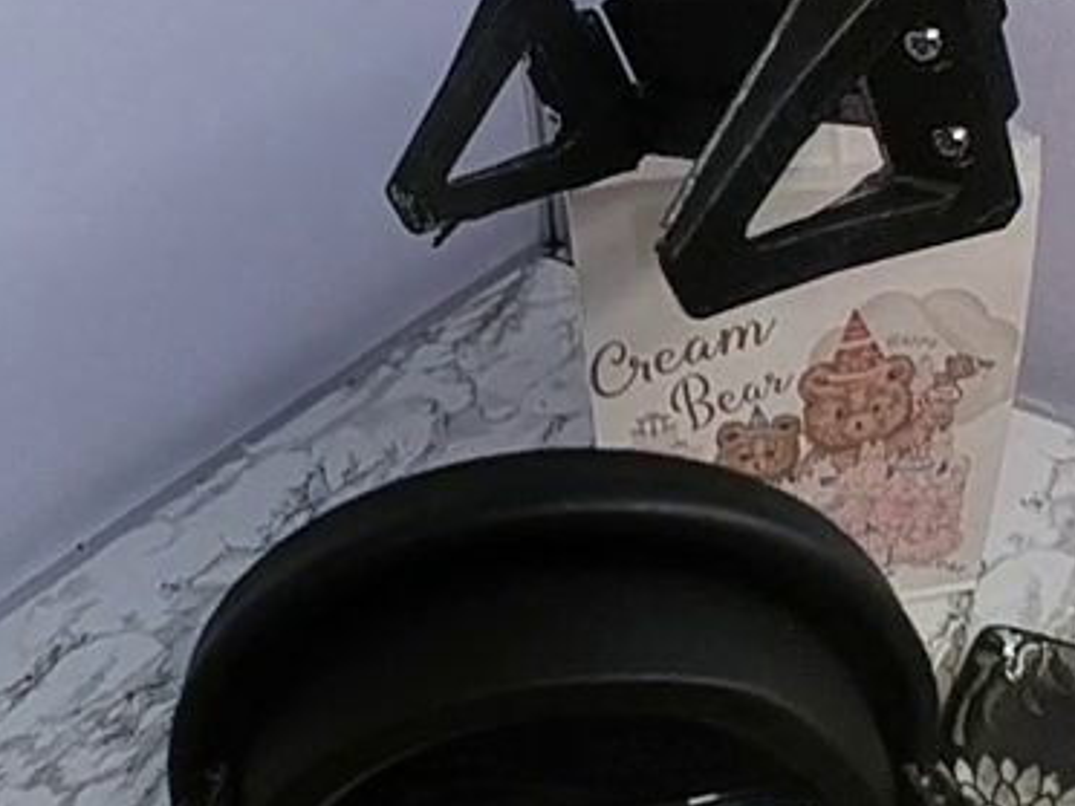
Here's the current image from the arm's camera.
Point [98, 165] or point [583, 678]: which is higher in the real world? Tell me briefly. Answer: It's point [583, 678].
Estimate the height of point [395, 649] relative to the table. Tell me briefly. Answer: It's 368 millimetres up.
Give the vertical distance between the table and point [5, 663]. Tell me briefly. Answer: It's 0 millimetres up.
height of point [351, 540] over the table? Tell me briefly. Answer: Its height is 374 millimetres.
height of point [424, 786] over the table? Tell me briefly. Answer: Its height is 354 millimetres.
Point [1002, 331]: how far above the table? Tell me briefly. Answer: It's 180 millimetres up.
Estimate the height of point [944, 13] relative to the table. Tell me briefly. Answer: It's 387 millimetres up.
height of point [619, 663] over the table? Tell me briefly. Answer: Its height is 369 millimetres.
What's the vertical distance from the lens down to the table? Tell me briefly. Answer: It's 433 millimetres up.
